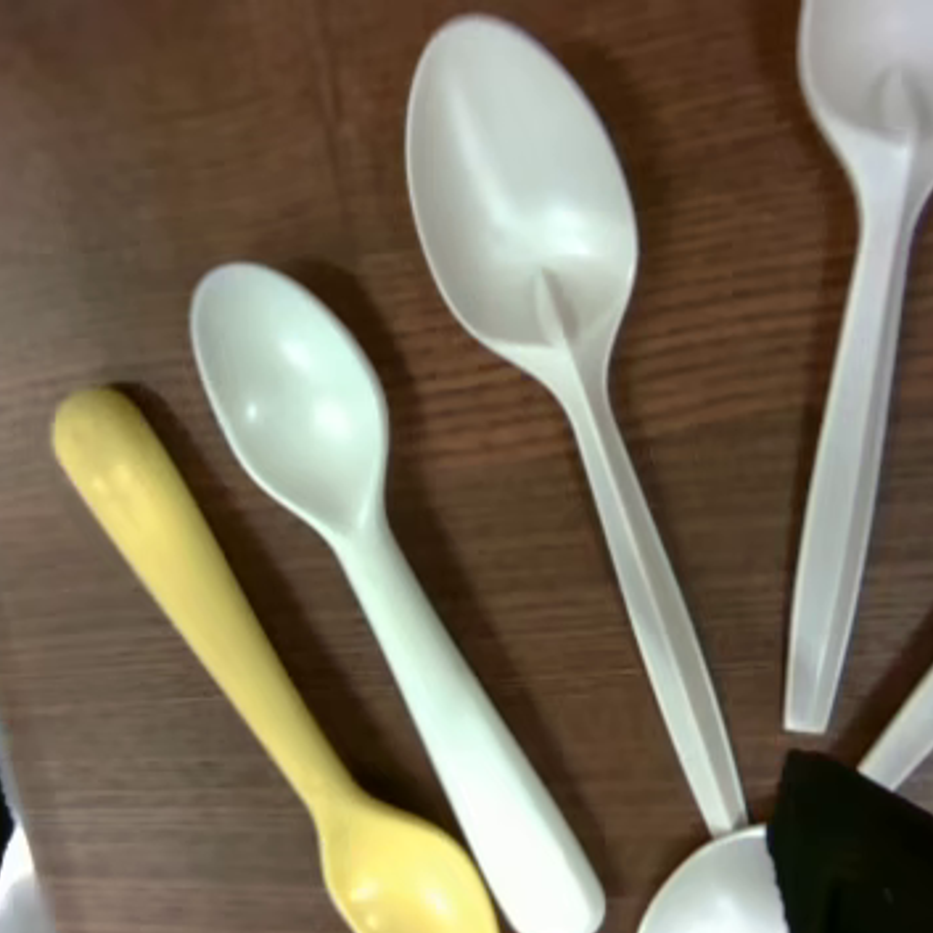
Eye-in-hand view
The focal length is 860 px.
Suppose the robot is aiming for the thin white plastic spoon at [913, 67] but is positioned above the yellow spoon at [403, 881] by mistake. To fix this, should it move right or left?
right

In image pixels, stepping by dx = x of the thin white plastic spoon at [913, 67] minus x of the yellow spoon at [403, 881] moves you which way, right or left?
right

